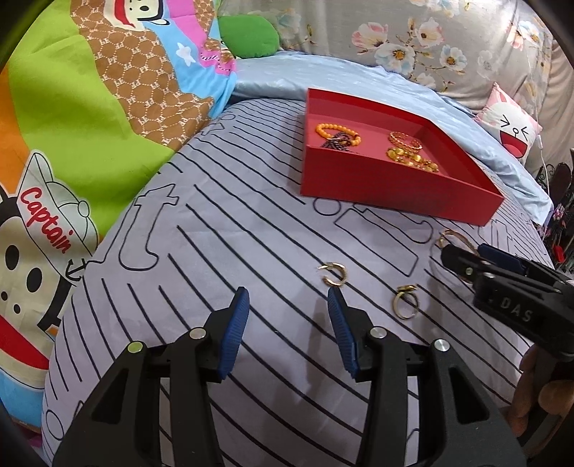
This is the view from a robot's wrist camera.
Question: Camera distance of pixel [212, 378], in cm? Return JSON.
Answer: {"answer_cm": 6.2}

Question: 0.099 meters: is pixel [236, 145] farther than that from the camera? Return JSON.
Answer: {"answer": true}

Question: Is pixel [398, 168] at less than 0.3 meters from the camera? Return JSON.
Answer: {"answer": true}

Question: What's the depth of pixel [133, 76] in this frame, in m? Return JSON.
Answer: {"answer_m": 0.200}

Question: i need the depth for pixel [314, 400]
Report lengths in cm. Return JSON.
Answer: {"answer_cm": 9.2}

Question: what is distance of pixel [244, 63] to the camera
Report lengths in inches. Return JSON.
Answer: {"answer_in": 21.7}

